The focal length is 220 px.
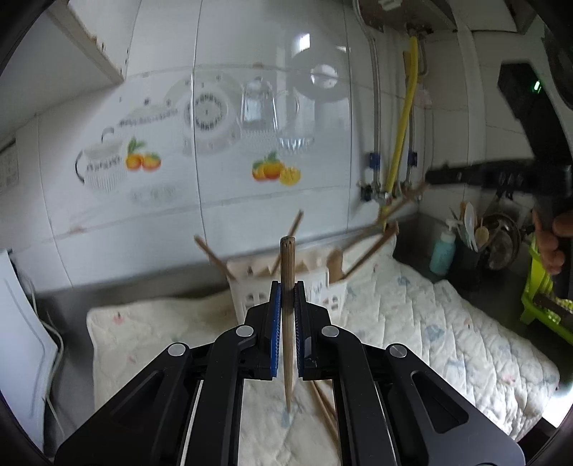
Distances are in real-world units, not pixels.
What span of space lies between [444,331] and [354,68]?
1.960ft

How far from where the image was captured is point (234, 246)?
422 millimetres

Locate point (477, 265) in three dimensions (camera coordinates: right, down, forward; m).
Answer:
(0.498, 0.089, 0.419)

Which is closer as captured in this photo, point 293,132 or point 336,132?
point 293,132

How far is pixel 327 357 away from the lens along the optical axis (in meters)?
0.070

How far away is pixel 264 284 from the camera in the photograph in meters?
0.304

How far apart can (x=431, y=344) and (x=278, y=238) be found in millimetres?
376

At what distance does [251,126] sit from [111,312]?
1.449 ft

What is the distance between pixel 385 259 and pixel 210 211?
477mm

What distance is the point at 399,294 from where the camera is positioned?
0.456 m

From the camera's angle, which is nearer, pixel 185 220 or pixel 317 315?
pixel 317 315

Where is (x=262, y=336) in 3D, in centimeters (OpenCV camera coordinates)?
(-1.1, 4.2, 8.1)

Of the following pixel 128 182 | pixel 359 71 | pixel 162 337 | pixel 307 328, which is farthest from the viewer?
pixel 359 71

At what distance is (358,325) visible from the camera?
1.252 feet

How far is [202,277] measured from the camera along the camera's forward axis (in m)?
0.391

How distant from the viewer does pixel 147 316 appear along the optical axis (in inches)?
13.30

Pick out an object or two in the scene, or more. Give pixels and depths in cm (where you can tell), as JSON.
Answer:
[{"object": "wooden chopstick", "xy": [287, 272]}, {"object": "quilted mat", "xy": [411, 322], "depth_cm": 36.9}]

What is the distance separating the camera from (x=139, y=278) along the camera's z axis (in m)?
0.340
